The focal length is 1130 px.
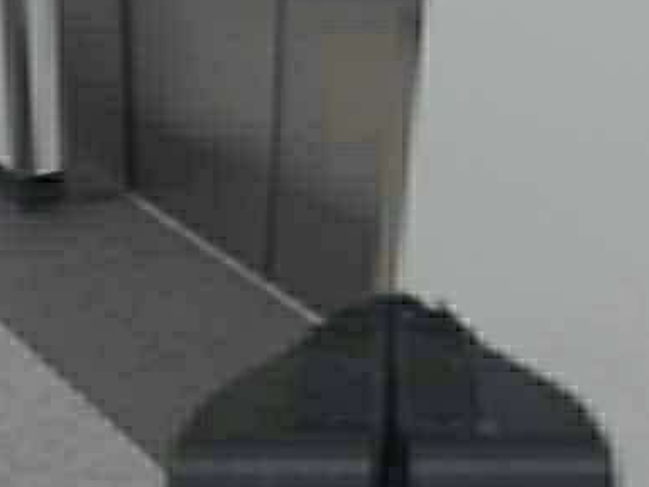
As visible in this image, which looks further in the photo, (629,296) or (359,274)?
(359,274)

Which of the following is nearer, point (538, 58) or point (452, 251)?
point (538, 58)

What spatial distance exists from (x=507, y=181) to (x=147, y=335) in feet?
2.742

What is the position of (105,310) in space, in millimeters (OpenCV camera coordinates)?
(-390, 120, 2046)

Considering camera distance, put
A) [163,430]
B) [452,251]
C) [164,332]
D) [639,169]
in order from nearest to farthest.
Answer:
1. [639,169]
2. [452,251]
3. [163,430]
4. [164,332]

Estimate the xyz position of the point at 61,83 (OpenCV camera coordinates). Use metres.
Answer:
(-0.539, -0.329, 2.381)

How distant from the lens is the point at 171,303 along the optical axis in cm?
209.2

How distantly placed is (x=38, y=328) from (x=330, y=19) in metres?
0.724

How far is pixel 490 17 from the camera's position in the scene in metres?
1.330

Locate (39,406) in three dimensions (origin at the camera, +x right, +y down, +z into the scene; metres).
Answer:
(-0.437, 0.252, 1.765)

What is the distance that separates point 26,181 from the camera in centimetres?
243.8

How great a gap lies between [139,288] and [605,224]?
109.2 cm

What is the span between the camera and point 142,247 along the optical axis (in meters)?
2.280

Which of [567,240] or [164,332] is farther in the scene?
[164,332]

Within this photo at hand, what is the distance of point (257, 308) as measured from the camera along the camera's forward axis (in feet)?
6.899

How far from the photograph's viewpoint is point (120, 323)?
6.585 ft

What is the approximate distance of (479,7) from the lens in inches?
52.74

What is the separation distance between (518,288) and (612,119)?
0.271 metres

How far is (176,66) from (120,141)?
289 millimetres

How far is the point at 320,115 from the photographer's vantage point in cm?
191.2

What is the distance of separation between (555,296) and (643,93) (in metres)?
0.288

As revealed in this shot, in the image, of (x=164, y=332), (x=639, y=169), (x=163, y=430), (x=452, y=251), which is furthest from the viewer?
(x=164, y=332)

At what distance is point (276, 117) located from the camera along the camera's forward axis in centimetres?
207.2
